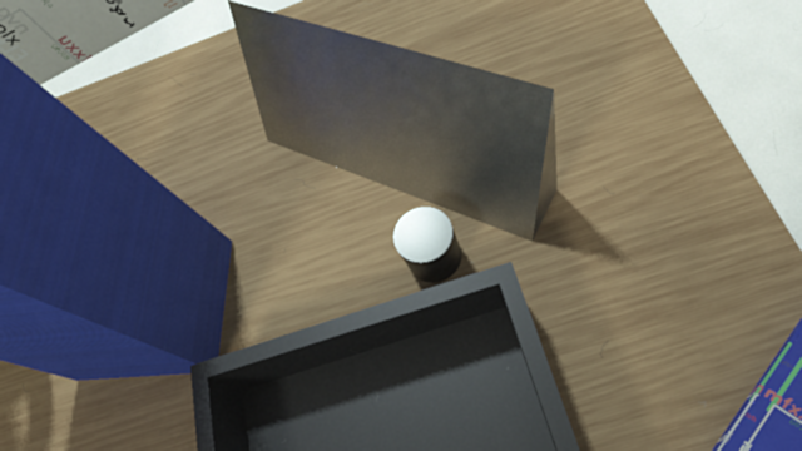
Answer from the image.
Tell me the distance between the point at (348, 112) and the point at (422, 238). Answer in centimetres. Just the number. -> 5.5
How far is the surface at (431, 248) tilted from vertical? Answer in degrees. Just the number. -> 90
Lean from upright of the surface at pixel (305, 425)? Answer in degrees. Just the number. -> 90
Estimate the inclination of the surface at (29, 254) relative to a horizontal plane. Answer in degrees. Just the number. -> 90
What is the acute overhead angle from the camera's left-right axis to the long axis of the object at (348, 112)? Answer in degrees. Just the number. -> 29
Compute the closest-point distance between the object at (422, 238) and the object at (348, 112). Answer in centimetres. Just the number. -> 0.9
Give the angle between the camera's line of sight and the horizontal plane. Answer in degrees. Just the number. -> 62
